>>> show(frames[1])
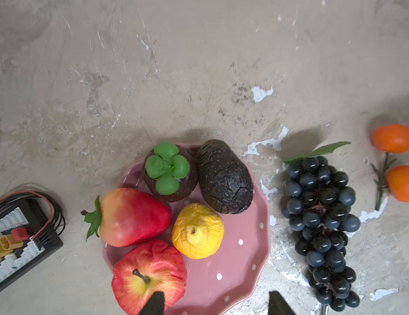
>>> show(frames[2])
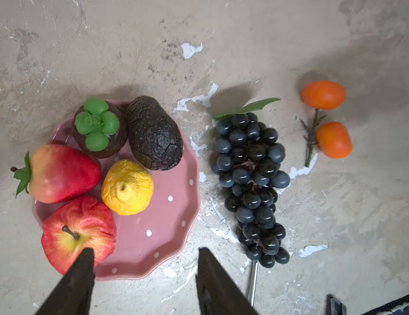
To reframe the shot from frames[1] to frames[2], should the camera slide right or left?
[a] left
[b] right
b
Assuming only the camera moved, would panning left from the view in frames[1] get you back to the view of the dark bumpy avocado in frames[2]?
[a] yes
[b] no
b
